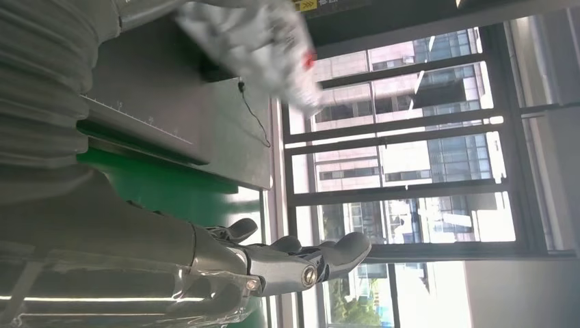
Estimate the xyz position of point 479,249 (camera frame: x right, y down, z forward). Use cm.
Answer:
(157.3, 67.4, 241.7)

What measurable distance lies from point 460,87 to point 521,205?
111.4cm

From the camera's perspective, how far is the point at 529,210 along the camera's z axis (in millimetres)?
2314

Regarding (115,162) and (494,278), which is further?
(494,278)

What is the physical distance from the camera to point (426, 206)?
103.37 inches

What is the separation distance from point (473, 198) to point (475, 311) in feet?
3.01

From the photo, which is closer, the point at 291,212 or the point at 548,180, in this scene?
the point at 548,180

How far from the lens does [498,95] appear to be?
2507 mm

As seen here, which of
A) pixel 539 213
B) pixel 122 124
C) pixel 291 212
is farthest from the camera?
pixel 291 212

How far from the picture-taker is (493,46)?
8.461 feet

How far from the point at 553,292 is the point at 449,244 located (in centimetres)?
74.5

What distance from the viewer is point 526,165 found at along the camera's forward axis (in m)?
2.36

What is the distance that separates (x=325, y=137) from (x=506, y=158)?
5.218 feet

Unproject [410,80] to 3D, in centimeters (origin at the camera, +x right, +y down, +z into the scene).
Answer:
(117.5, -84.8, 283.3)

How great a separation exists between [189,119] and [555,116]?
2.96 metres

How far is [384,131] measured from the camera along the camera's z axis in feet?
9.38

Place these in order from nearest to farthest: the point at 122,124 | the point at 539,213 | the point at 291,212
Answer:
1. the point at 122,124
2. the point at 539,213
3. the point at 291,212

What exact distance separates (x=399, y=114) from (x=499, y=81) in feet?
2.78

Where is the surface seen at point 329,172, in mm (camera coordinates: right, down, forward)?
(412, 48, 3031)

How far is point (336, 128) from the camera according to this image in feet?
10.05

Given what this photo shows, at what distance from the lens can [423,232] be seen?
8.548ft

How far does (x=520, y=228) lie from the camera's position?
7.622 feet
